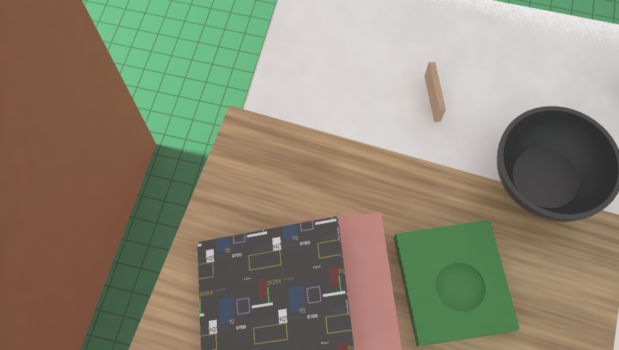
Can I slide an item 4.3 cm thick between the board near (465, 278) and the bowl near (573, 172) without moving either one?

No

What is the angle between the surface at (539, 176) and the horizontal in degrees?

0°

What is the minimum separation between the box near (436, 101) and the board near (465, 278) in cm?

10.3 cm

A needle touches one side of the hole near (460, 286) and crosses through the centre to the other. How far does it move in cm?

4.0 cm

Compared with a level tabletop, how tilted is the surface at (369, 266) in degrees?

0°

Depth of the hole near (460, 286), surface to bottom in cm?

0.4 cm

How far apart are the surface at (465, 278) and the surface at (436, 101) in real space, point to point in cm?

16.0 cm

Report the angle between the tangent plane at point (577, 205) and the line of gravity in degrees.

40°

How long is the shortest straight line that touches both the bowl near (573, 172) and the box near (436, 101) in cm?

5.5 cm

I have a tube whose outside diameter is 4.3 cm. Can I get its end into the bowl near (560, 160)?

Yes

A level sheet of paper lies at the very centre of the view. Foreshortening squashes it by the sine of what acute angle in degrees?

67°

